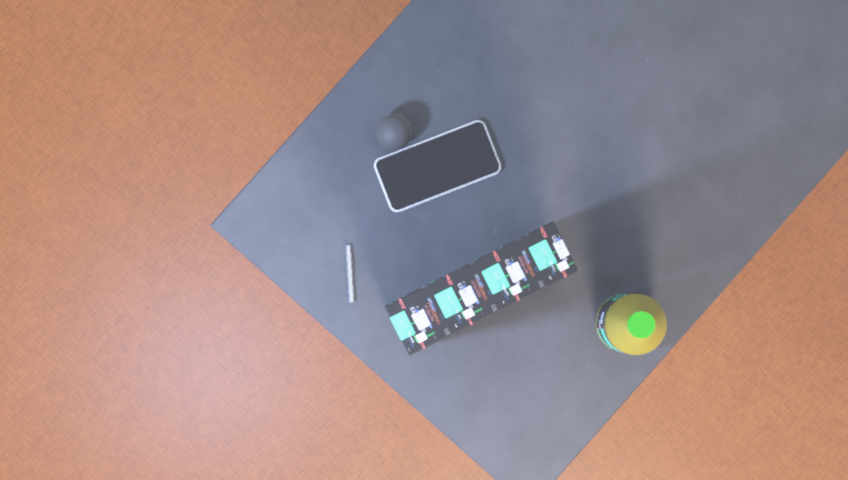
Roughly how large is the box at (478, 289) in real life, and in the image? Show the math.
Actual size ≈ 19.9 cm
Edge pixels: (396, 330), (565, 246)
Size in pixels = √((565 - 396)² + (330 - 246)²) = 189 px
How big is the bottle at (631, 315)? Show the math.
Actual size ≈ 6.8 cm
Edge pixels: (631, 294), (631, 354)
Size in pixels = 354 - 294 = 60 px
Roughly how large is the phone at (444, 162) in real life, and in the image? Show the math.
Actual size ≈ 14.2 cm
Edge pixels: (382, 187), (492, 144)
Size in pixels = √((492 - 382)² + (187 - 144)²) = 118 px
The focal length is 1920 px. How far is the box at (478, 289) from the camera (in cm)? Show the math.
Distance = focal length × actual size / size in pixels = 1920 × 19.9 / 189 = 202.2 cm
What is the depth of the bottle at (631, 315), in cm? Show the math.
Distance = focal length × actual size / size in pixels = 1920 × 6.8 / 60 = 217.6 cm
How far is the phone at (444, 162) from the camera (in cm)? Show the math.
Distance = focal length × actual size / size in pixels = 1920 × 14.2 / 118 = 231.1 cm
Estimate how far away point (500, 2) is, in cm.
231.7
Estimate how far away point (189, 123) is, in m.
3.24
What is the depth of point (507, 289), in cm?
202.6
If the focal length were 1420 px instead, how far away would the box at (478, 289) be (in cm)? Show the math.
Distance = focal length × actual size / size in pixels = 1420 × 19.9 / 189 = 149.5 cm
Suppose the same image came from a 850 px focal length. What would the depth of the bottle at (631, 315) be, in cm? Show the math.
Distance = focal length × actual size / size in pixels = 850 × 6.8 / 60 = 96.3 cm
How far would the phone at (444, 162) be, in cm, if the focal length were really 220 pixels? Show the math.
Distance = focal length × actual size / size in pixels = 220 × 14.2 / 118 = 26.5 cm
